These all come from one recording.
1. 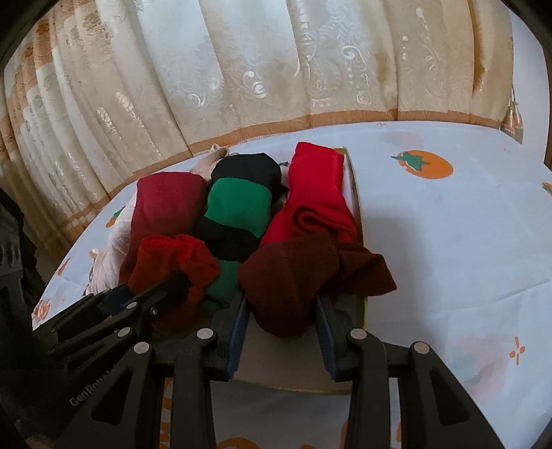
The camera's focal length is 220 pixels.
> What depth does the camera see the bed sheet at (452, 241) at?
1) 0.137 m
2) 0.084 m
1
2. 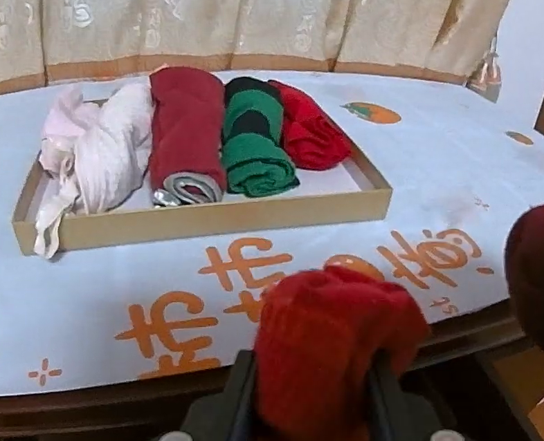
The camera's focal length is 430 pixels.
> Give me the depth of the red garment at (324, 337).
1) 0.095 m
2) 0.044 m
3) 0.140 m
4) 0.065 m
1
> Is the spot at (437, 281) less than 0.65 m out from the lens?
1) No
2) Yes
2
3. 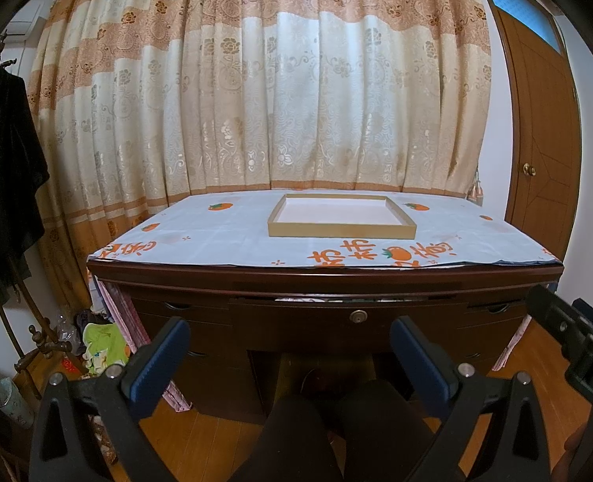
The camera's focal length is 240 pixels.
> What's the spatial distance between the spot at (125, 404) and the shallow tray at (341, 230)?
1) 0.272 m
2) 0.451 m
2
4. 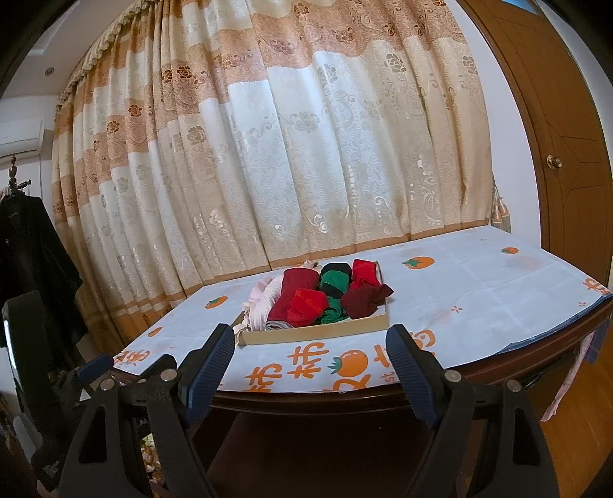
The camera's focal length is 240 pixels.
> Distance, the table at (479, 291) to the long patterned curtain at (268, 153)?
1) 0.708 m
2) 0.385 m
1
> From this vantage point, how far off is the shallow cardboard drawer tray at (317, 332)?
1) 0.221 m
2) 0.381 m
2
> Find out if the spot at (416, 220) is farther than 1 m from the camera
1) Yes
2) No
2
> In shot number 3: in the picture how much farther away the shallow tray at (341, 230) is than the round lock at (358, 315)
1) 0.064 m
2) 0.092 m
2
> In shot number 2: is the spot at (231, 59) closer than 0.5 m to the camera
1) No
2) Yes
1
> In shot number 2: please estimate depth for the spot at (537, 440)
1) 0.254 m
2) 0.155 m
1
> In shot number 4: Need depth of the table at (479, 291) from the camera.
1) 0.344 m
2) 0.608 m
1
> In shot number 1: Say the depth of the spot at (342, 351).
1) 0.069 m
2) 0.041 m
1
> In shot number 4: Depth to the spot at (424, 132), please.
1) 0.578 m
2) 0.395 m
1
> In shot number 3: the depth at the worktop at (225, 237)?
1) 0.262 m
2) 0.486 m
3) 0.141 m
2
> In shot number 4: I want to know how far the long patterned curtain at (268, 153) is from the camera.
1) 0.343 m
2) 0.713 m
2
